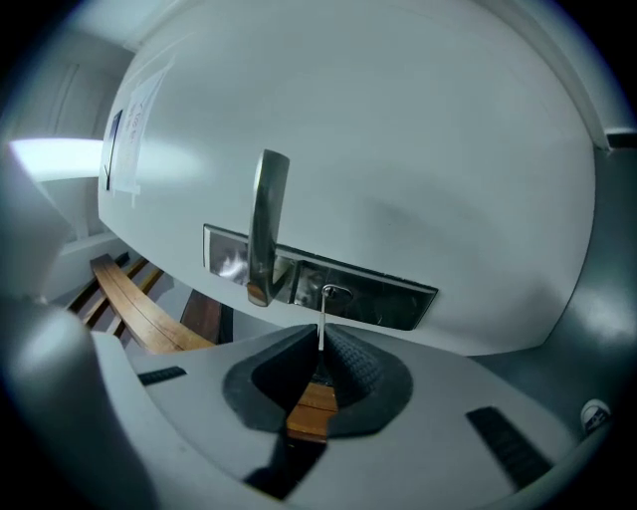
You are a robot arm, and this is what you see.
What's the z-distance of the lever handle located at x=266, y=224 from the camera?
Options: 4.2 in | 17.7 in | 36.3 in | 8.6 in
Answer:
4.2 in
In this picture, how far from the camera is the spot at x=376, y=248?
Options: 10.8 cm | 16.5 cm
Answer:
16.5 cm
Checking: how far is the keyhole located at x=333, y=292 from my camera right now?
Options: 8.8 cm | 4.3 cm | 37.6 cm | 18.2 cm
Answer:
18.2 cm
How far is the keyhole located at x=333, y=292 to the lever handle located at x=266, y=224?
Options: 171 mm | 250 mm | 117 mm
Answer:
117 mm
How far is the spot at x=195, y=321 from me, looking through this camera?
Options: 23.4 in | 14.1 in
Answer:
23.4 in
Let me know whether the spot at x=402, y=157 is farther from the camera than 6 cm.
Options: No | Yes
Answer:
Yes
